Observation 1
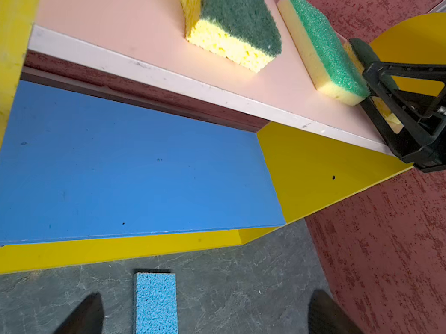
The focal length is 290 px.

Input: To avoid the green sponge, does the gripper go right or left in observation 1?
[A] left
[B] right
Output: A
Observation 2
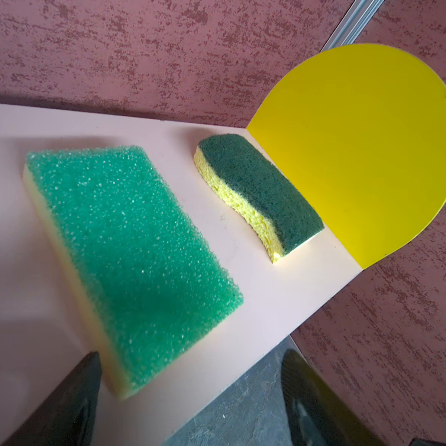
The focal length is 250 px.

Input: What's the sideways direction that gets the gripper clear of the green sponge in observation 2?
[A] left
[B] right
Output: B
